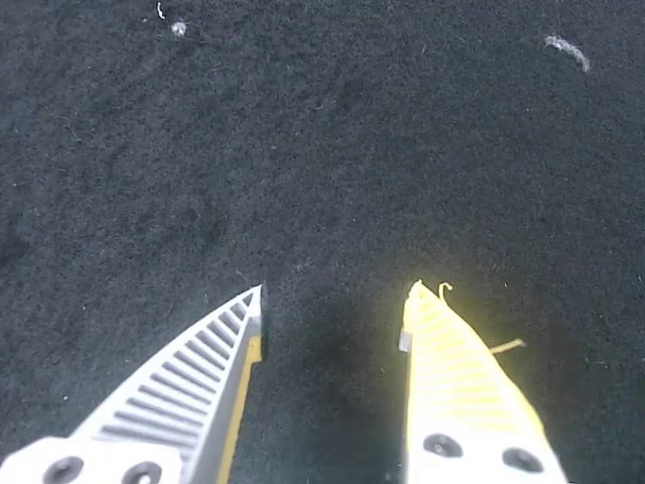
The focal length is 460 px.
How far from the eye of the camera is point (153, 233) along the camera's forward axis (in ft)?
0.58

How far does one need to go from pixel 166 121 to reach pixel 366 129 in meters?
0.09

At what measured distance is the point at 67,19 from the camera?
198mm

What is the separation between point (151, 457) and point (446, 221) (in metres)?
0.15

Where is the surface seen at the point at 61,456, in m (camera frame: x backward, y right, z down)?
(-0.069, -0.037, 0.033)

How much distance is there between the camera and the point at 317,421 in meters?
0.17

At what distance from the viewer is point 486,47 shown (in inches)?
8.79

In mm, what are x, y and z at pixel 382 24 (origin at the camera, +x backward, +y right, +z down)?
(-218, 34, -100)

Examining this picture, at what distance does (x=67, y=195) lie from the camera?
17.7 centimetres

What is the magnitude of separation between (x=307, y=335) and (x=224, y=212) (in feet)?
0.19

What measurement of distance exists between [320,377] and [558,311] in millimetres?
104

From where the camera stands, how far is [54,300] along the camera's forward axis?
165 millimetres

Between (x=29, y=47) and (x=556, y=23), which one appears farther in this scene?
(x=556, y=23)

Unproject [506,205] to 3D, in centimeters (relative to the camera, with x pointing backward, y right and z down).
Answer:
(-20.2, 8.6, -1.4)

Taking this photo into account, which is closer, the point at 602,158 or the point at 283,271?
the point at 283,271

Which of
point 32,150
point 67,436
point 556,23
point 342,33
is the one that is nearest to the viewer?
point 67,436

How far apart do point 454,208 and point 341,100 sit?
2.70 inches

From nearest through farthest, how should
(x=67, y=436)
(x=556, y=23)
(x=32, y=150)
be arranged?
(x=67, y=436) < (x=32, y=150) < (x=556, y=23)

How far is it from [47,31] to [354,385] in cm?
19.3

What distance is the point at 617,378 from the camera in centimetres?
18.6

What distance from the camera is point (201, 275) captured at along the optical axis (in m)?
0.17

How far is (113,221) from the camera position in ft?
0.58
